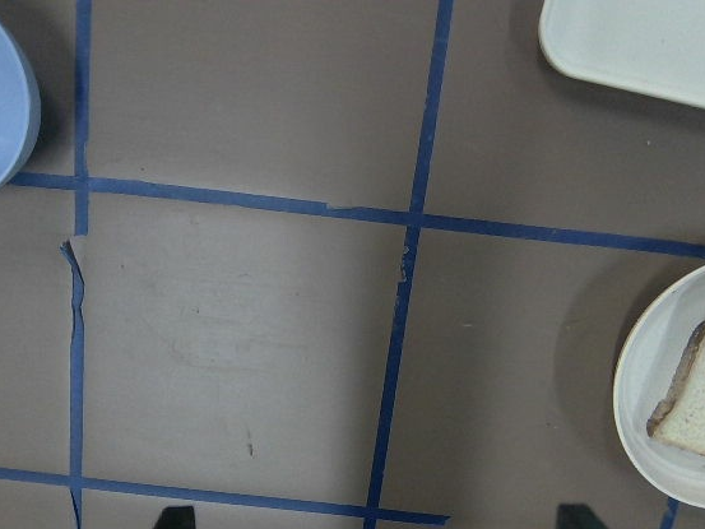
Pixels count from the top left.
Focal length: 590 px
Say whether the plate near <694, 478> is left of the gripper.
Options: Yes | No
No
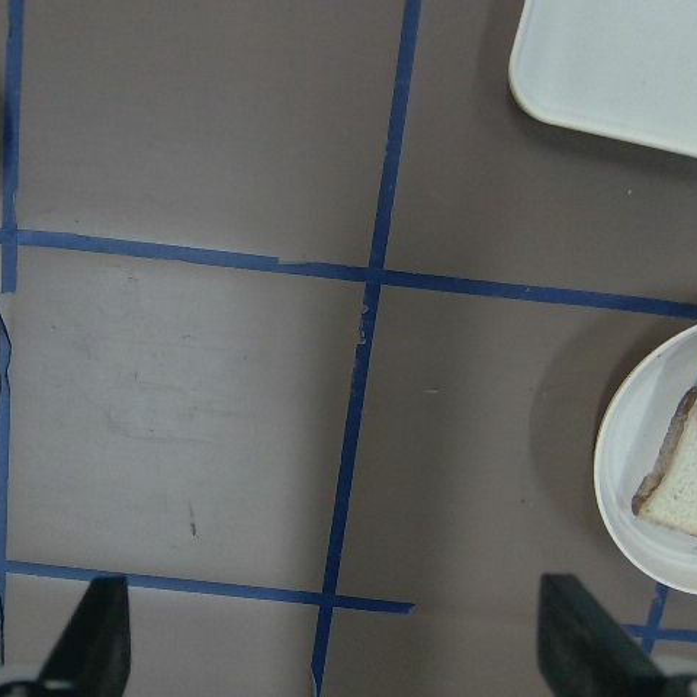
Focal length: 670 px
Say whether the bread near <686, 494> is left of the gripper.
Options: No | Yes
No
